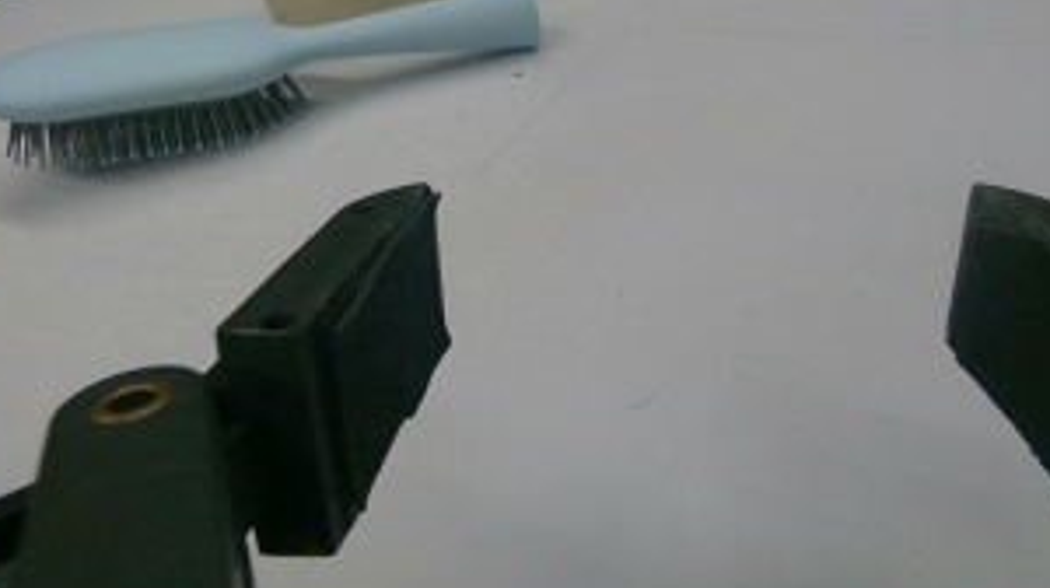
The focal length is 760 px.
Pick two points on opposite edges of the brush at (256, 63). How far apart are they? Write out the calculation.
True size: about 4.5 cm
Endpoints: (249, 21), (268, 128)
Apparent size = sqrt((268 - 249)^2 + (128 - 21)^2) = 109 px
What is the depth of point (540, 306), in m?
0.21
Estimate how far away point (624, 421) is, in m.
0.17
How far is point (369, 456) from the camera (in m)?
0.08
